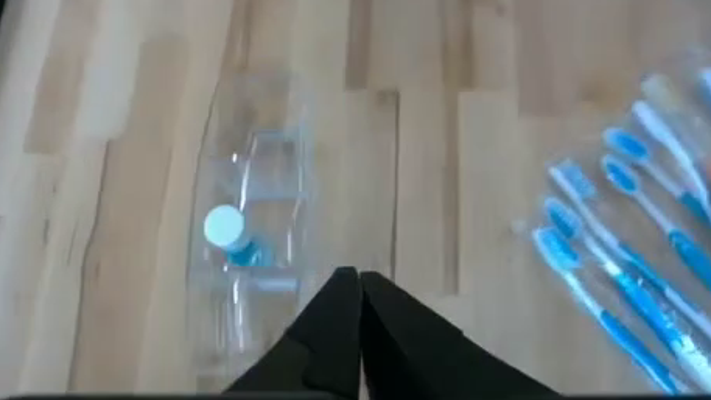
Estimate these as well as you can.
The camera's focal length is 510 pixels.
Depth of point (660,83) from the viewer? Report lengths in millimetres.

Its depth is about 379 millimetres.

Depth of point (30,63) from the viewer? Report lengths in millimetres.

Its depth is about 417 millimetres.

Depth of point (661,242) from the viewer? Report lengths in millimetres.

Its depth is about 351 millimetres.

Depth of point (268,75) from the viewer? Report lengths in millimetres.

Its depth is about 404 millimetres.

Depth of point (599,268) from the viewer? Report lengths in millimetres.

Its depth is about 346 millimetres.

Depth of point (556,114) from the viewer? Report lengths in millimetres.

Its depth is about 385 millimetres.

